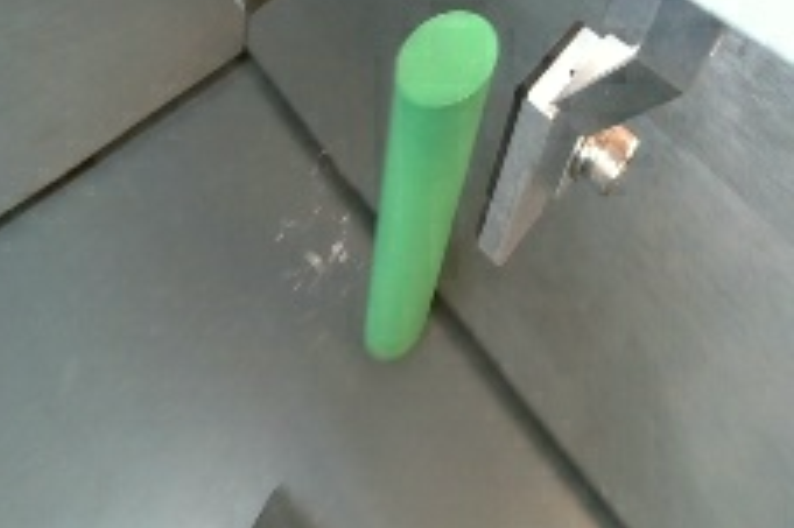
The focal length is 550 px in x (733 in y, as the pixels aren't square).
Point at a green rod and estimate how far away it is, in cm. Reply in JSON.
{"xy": [445, 71], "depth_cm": 18.6}
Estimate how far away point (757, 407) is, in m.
0.231
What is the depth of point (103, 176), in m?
0.347
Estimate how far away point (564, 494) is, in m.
0.269
